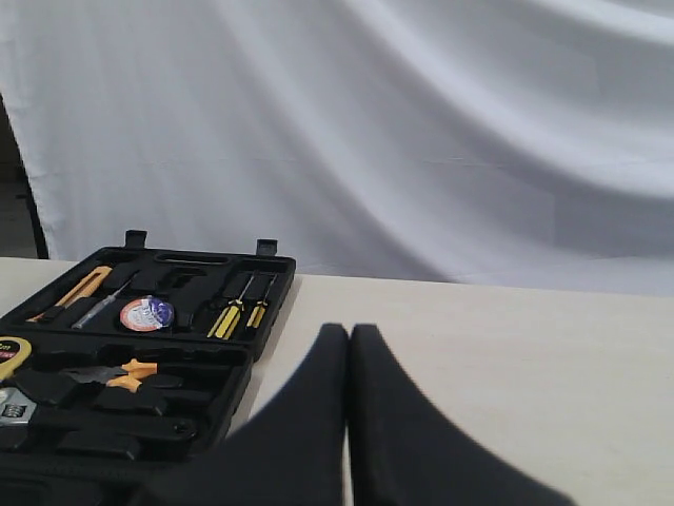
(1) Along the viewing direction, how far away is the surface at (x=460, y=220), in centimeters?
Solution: 105.9 centimeters.
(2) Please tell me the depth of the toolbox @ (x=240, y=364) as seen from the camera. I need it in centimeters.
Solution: 49.1 centimeters.
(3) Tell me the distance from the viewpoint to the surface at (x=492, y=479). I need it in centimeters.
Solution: 6.1 centimeters.
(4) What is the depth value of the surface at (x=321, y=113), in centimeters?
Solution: 104.4 centimeters.
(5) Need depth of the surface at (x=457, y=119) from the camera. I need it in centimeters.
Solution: 98.6 centimeters.
